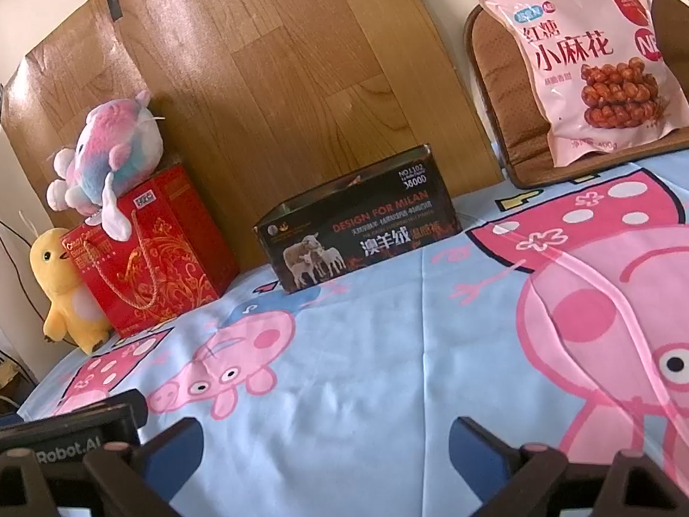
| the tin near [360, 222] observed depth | 0.428 m |
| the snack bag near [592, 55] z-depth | 0.354 m |
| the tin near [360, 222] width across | 0.196 m |
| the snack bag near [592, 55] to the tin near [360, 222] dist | 0.329 m |
